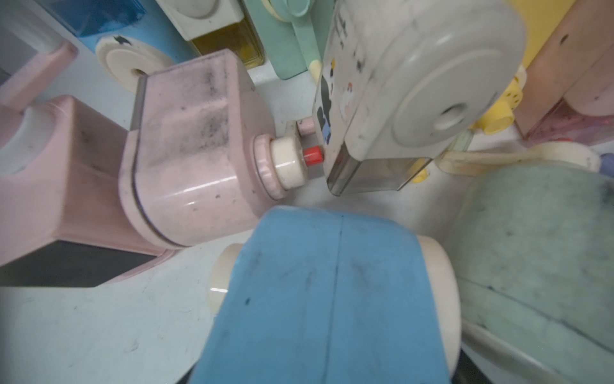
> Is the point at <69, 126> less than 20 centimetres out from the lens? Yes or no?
yes
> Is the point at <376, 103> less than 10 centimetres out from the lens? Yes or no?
yes
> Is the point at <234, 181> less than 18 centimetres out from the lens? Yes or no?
yes
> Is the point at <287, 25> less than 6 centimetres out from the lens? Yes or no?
no
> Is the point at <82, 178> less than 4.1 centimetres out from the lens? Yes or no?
no
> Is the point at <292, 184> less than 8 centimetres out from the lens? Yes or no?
no
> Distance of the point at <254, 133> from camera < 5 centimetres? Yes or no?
no
